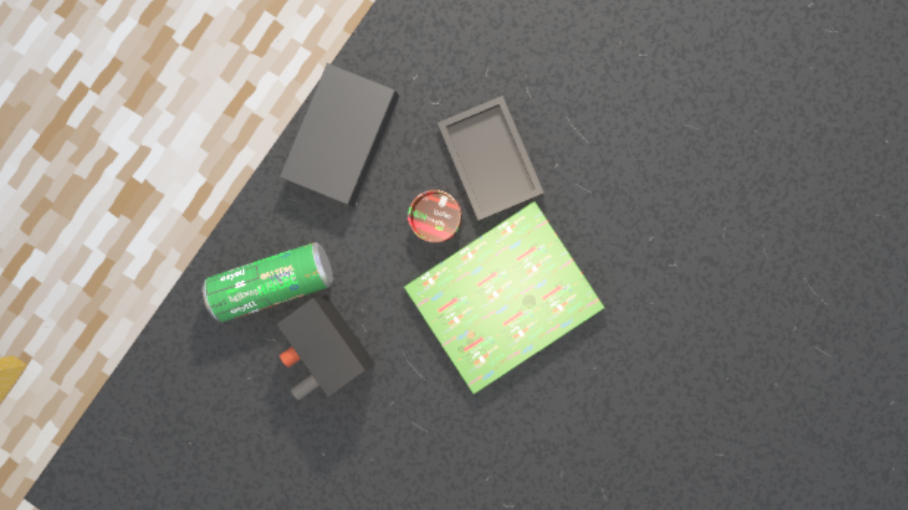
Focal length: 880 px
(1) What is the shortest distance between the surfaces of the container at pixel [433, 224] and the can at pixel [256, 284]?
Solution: roughly 4.1 inches
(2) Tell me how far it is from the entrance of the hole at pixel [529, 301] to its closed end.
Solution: roughly 0.4 inches
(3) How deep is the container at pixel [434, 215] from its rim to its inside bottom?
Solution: roughly 1.1 inches
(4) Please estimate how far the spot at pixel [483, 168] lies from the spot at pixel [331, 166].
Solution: roughly 6.7 inches
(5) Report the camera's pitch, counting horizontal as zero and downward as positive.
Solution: roughly 85 degrees
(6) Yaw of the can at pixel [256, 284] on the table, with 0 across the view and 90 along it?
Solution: roughly 18 degrees
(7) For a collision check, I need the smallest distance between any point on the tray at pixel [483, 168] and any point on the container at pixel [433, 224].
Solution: roughly 0.6 inches
